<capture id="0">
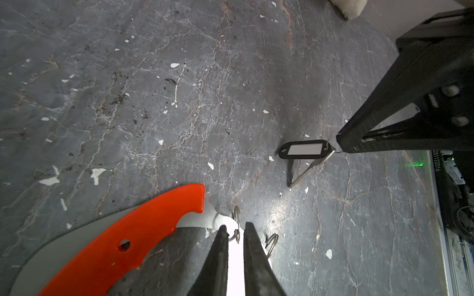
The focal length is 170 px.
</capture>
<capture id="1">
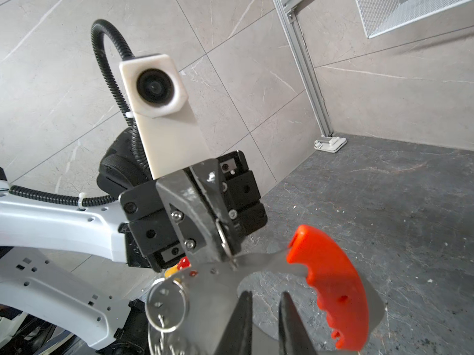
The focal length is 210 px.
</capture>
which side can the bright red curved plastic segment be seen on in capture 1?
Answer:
right
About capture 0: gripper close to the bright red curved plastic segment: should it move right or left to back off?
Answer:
right
